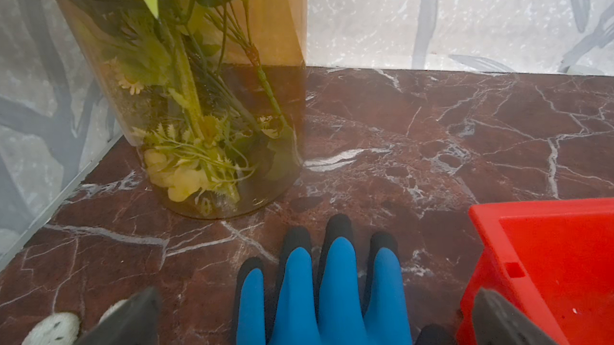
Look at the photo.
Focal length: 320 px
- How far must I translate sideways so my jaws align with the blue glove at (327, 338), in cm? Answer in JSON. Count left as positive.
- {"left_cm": -0.8}
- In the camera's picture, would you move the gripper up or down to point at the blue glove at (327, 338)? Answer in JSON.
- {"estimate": "down"}
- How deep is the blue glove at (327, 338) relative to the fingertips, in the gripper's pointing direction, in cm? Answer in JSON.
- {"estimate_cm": 4.1}
